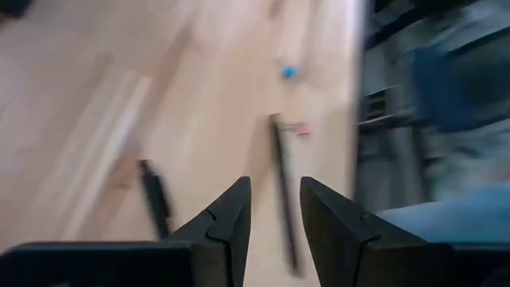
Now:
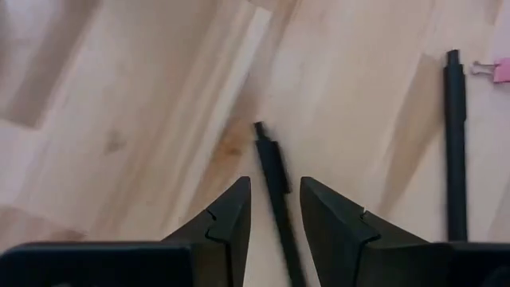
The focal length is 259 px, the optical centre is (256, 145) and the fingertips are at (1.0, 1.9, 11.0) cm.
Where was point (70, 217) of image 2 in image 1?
out of view
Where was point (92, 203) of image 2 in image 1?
out of view
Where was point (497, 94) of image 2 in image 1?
[300, 141]
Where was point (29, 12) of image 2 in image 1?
out of view
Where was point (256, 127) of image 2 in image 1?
[142, 164]
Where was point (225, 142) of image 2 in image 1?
[114, 177]
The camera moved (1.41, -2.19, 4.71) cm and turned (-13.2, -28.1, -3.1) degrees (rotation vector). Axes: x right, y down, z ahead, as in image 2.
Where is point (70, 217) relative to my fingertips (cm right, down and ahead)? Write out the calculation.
Match in image 1: out of view, so can't triangulate
Estimated depth ≈ 13.1 cm
Right of the camera = (x − centre x) × depth ÷ focal length = (70 − 256) × 13.1 ÷ 259 = -9.4 cm
Down from the camera = (y − centre y) × depth ÷ focal length = (217 − 145) × 13.1 ÷ 259 = 3.6 cm
Offset = (right, down, depth) − fingertips = (-9.4, 3.6, 13.1) − (1.0, 1.9, 11.0) = (-10.4, 1.7, 2.1) cm
Is that point where the fingertips would close? no
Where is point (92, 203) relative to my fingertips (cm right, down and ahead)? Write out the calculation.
Match in image 1: out of view, so can't triangulate
Estimated depth ≈ 13.2 cm
Right of the camera = (x − centre x) × depth ÷ focal length = (92 − 256) × 13.2 ÷ 259 = -8.4 cm
Down from the camera = (y − centre y) × depth ÷ focal length = (203 − 145) × 13.2 ÷ 259 = 3.0 cm
Offset = (right, down, depth) − fingertips = (-8.4, 3.0, 13.2) − (1.0, 1.9, 11.0) = (-9.4, 1.1, 2.2) cm
Is that point where the fingertips would close? no
